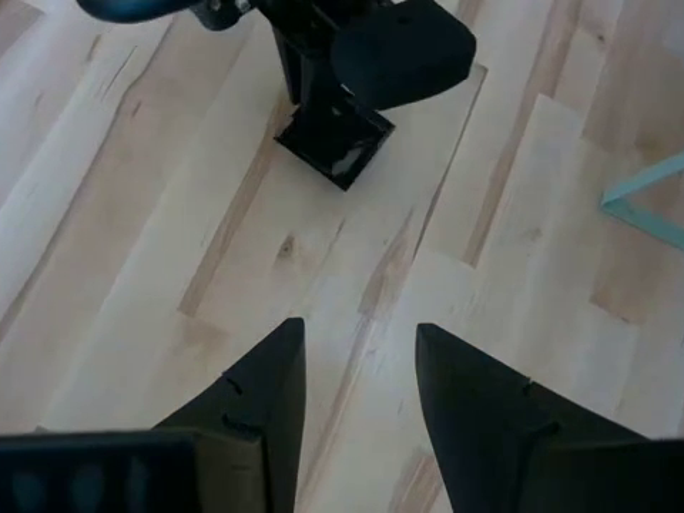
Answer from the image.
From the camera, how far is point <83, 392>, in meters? About 0.277 meters
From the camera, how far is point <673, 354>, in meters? About 0.343 meters
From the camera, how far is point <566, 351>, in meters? About 0.331 meters
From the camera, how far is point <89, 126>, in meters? About 0.310 meters
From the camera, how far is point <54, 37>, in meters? About 0.318 meters
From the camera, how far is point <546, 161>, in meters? About 0.359 meters
